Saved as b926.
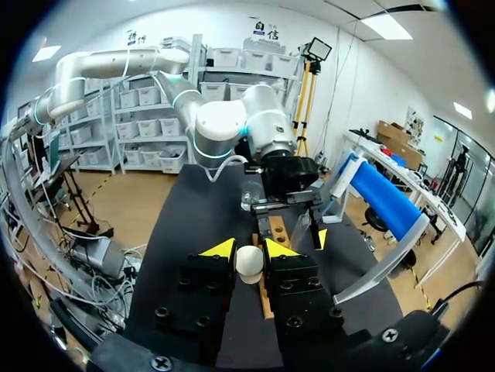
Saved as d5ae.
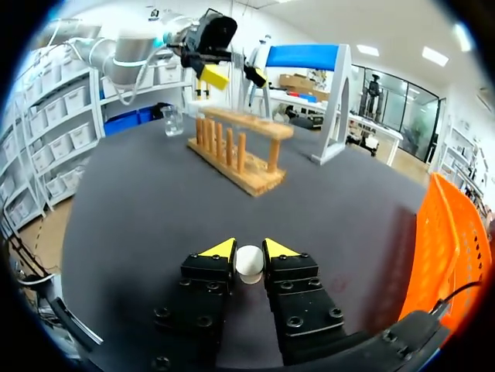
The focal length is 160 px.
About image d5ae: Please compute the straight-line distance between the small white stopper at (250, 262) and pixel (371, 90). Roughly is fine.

Around 3.4 metres, point to point.

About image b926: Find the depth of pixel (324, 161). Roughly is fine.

2.7 metres.

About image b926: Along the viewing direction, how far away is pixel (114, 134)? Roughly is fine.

It's roughly 1.6 metres from the lens.

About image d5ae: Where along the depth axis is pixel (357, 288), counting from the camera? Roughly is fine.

Depth: 0.1 metres.

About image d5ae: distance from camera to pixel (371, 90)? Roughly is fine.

Roughly 2.0 metres.

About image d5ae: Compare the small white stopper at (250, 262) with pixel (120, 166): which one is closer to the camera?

The small white stopper at (250, 262) is in front.

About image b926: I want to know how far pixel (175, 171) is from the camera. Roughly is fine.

Close to 1.9 metres.

